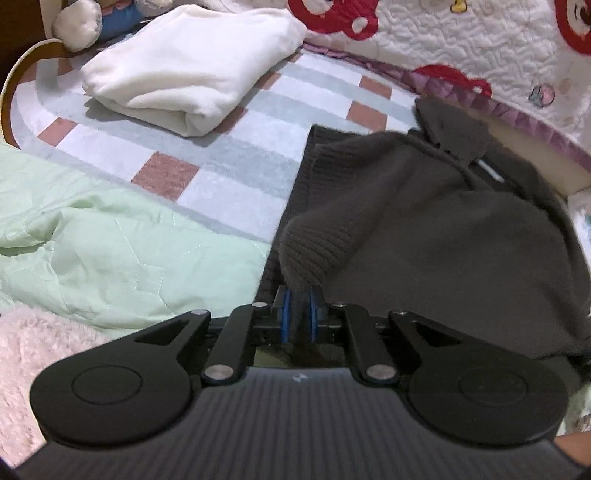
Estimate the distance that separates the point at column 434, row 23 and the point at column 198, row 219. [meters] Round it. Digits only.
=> 0.58
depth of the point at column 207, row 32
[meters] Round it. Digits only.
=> 0.32
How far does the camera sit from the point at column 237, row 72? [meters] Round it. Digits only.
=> 0.31
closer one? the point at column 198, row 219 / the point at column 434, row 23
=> point at column 198, row 219
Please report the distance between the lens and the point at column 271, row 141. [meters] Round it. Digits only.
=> 0.34
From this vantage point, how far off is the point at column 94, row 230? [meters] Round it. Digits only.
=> 0.20
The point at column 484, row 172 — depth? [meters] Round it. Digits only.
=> 0.43
